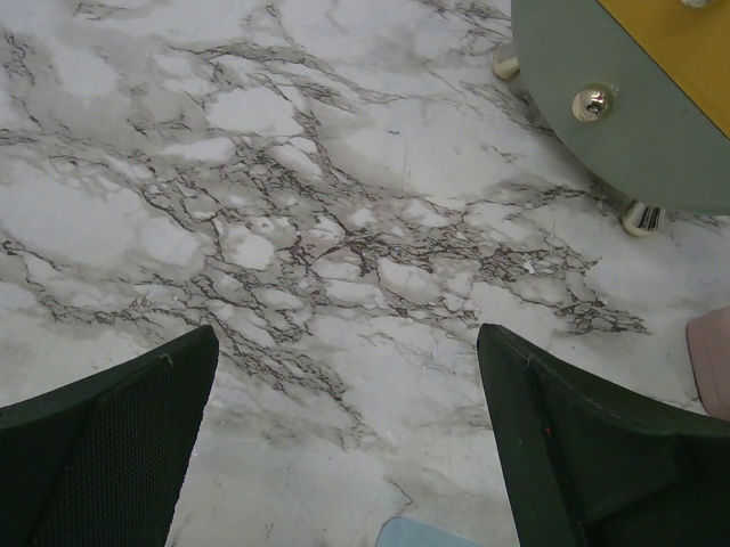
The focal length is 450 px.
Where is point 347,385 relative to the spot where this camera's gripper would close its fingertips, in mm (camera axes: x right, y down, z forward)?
(-4, 37, 85)

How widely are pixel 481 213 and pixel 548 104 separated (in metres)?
0.089

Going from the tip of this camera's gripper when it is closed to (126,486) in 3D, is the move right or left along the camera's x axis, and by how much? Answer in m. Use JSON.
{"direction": "left", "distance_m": 0.043}

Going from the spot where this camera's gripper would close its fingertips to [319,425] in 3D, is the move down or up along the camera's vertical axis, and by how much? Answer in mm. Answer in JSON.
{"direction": "down", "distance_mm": 55}

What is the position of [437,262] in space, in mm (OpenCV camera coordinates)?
(42, -10, 273)

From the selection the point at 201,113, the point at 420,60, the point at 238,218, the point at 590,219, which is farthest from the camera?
the point at 420,60

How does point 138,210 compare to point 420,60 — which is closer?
point 138,210

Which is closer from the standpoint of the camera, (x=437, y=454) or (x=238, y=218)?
(x=437, y=454)

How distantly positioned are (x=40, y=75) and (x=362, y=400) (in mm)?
265

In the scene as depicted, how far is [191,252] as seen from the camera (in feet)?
0.793

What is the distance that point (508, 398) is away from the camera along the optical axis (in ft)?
0.396

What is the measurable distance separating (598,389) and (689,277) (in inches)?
11.45

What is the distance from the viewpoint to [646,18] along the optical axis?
0.758 ft

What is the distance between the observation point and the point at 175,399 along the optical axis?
114mm

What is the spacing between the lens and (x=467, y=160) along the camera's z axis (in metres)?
0.309

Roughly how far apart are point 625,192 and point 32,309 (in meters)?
0.342

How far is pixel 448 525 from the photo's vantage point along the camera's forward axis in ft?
0.720

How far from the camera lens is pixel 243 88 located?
29.0 centimetres

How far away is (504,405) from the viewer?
0.404 feet

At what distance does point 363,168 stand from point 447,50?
139 millimetres

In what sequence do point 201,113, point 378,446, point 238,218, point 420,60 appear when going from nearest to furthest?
point 378,446, point 238,218, point 201,113, point 420,60

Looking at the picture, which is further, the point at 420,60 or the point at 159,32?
the point at 420,60

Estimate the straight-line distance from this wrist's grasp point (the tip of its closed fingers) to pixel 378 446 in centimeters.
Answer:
10.2

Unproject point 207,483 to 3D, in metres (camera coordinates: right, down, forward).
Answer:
(-0.074, 0.094, 0.203)

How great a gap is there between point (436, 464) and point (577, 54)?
0.253 m

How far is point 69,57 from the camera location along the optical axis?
0.885 feet

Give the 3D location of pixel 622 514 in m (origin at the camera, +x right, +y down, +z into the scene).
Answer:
(0.039, 0.036, 0.068)
